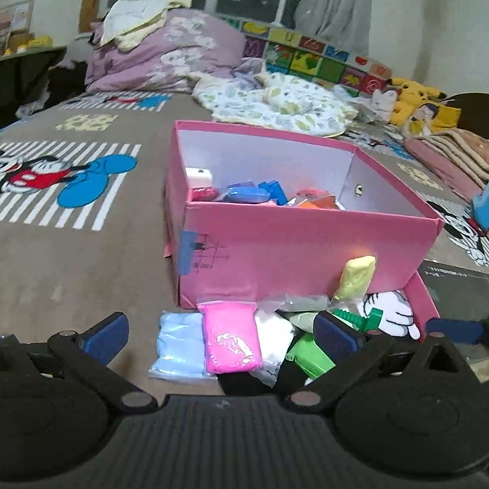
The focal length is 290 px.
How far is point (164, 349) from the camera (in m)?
0.204
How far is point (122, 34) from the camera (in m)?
0.899
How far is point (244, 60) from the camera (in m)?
1.148
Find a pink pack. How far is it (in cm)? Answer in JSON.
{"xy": [230, 343], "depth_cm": 20.7}
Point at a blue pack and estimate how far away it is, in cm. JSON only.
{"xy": [180, 347], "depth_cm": 20.7}
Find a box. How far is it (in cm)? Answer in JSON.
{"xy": [301, 243], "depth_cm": 22.6}
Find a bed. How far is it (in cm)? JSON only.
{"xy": [32, 259], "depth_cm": 25.9}
